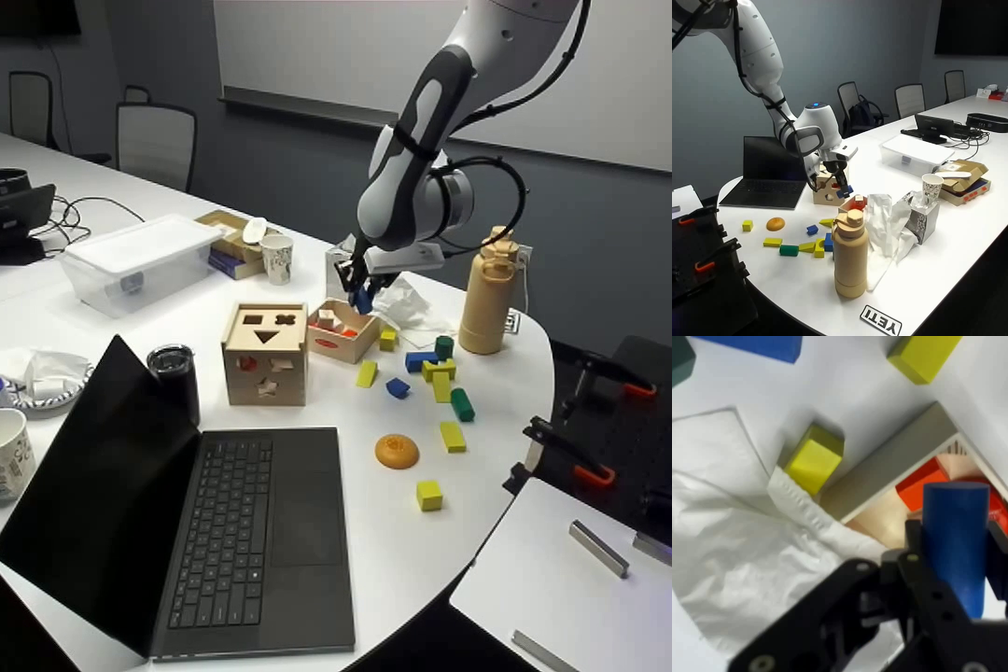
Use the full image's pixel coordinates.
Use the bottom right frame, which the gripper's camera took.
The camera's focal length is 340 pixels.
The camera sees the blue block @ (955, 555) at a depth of 136 millimetres.
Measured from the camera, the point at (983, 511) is 139 millimetres away.
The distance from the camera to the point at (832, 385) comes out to 273 millimetres.
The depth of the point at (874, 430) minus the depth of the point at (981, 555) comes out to 153 millimetres.
